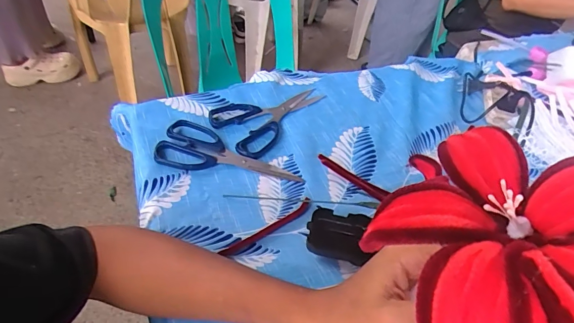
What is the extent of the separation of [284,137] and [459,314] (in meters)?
0.39

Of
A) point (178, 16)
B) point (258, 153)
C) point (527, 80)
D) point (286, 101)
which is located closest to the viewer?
point (258, 153)

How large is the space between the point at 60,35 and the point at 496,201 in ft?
6.02

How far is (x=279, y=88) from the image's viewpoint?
0.58m

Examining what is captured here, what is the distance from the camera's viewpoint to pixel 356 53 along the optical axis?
1888 millimetres

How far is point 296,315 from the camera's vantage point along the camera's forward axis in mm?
263

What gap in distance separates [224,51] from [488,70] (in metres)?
0.64

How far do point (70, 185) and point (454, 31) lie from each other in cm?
132.6

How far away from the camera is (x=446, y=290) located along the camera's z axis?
142 mm

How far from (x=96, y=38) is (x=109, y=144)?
0.55m

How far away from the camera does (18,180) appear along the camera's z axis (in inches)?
45.38

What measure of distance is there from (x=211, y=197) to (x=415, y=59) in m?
0.45

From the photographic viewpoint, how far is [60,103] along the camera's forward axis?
1.39 m

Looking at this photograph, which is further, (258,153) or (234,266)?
(258,153)

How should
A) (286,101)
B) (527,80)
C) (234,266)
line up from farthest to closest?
(527,80) → (286,101) → (234,266)

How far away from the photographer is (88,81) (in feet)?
4.79

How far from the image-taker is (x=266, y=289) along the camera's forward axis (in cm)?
28.1

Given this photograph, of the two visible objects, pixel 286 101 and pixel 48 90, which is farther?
pixel 48 90

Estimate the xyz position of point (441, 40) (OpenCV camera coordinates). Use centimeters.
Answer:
(53.1, -41.5, 131.0)

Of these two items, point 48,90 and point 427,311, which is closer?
point 427,311

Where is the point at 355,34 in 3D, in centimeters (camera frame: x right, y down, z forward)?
(33.6, -62.1, 186.2)

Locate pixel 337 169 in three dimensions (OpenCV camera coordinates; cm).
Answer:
(6.3, 1.1, 48.2)

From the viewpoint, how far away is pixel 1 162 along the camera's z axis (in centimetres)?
118.8
